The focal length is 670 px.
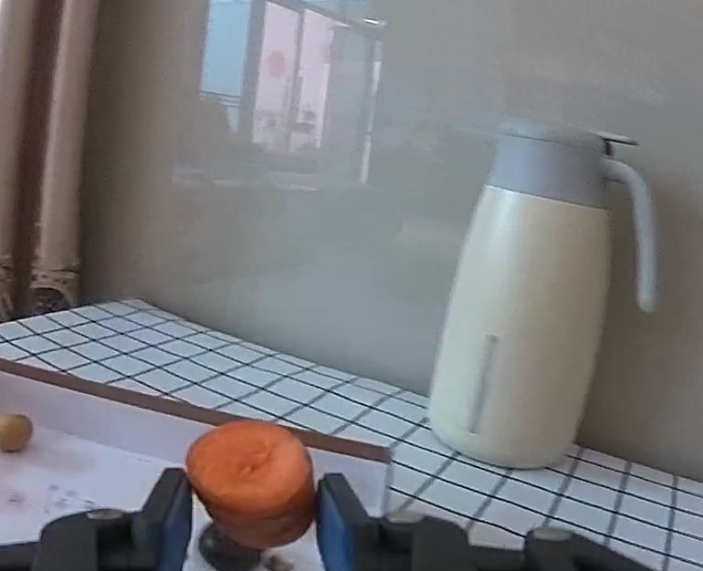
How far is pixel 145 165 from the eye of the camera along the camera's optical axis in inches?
32.79

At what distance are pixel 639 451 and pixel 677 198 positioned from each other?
0.232 m

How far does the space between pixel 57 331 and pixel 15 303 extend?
0.202 meters

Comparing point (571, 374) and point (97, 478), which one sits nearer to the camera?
point (97, 478)

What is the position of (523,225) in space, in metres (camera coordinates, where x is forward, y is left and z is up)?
(0.510, -0.132, 0.046)

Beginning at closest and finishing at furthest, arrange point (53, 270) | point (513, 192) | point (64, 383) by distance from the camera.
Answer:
point (64, 383) < point (513, 192) < point (53, 270)

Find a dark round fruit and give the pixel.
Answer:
(226,551)

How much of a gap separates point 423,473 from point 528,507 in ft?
0.280

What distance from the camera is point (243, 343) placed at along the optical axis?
28.99 inches

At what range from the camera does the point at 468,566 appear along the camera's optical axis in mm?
82

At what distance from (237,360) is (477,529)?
0.329 metres

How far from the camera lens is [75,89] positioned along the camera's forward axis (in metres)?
0.784

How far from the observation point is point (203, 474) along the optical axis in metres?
0.135

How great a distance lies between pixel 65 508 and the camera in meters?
0.367

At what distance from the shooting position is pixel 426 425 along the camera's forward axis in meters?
0.597

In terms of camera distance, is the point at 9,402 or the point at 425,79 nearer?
the point at 9,402

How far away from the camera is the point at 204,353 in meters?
0.690

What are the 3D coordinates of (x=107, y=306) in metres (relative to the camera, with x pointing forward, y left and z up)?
(0.792, 0.296, -0.023)
